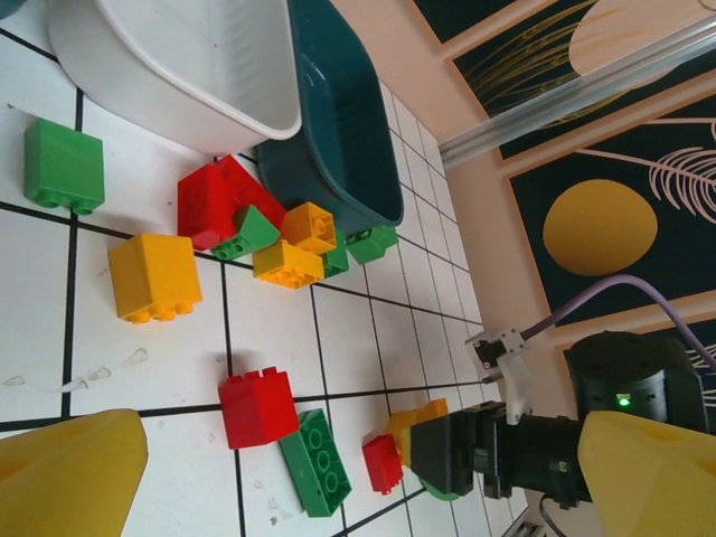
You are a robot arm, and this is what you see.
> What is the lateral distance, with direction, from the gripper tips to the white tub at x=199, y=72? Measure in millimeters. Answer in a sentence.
The lateral shift required before the jaws line up with the white tub at x=199, y=72 is 127 mm to the left.
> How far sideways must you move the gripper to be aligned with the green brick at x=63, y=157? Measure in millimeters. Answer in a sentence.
The lateral offset of the green brick at x=63, y=157 from the gripper fingertips is 151 mm to the left.
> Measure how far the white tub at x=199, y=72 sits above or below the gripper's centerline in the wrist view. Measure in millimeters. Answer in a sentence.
In the gripper's frame, the white tub at x=199, y=72 sits relative to its pointing line, up or down, at 59 mm up.
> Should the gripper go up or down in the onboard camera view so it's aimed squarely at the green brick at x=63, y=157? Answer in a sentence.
To point right at the green brick at x=63, y=157, the image-frame shift for the gripper is up.
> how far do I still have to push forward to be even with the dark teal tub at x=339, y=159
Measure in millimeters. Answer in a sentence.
Depth-wise, along the approach, the dark teal tub at x=339, y=159 lies in front of the fingers by 439 mm.
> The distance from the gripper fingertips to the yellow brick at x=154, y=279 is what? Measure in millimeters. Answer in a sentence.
Measured at the fingertips, my distance to the yellow brick at x=154, y=279 is 172 mm.
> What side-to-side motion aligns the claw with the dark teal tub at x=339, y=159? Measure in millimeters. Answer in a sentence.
Taken left-right from the claw, the dark teal tub at x=339, y=159 is located 23 mm to the left.
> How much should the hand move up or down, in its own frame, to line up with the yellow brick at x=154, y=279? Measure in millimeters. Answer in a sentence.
In the gripper's frame, the vertical correction needed to align with the yellow brick at x=154, y=279 is 32 mm down.
